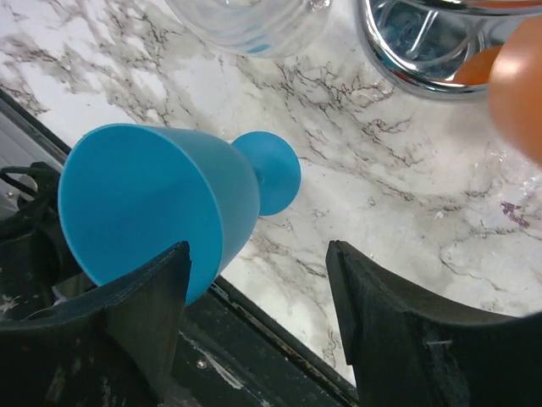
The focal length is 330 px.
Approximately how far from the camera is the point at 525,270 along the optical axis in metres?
0.250

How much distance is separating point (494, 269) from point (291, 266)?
16.4 centimetres

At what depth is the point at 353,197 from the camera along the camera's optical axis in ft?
0.907

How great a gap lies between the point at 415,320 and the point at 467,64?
22.0 centimetres

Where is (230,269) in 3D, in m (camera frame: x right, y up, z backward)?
(-0.042, -0.062, -0.327)

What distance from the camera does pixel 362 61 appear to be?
0.251 meters

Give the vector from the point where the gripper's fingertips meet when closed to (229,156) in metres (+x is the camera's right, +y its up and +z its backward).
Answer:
(-0.015, 0.044, -0.013)

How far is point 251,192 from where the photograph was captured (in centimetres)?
17.1

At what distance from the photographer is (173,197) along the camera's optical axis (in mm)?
207

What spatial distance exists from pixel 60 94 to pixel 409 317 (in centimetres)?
39.6

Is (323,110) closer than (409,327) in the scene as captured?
No

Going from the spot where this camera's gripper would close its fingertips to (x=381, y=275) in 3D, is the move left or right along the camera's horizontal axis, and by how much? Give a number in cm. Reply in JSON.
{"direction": "right", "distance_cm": 3.8}

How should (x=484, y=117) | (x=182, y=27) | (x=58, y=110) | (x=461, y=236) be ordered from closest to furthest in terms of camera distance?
(x=484, y=117) < (x=461, y=236) < (x=182, y=27) < (x=58, y=110)

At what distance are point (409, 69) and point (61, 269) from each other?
1.105 feet

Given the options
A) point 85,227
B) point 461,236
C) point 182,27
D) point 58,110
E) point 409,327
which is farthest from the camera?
point 58,110

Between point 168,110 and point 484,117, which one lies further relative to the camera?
point 168,110

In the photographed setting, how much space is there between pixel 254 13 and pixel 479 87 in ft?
0.583

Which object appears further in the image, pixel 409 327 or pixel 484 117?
pixel 484 117

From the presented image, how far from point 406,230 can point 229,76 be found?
196mm

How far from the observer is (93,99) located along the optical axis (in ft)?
1.084

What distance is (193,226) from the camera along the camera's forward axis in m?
0.209

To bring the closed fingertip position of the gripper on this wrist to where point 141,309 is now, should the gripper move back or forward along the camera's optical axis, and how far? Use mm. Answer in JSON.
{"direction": "back", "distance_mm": 54}

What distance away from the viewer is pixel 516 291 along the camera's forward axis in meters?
0.256

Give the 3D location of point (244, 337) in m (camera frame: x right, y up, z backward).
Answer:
(-0.030, -0.135, -0.342)

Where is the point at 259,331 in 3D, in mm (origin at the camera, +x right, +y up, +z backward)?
(-14, -128, -337)

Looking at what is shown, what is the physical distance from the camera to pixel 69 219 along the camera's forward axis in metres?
0.155

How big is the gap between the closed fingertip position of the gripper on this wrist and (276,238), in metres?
0.157
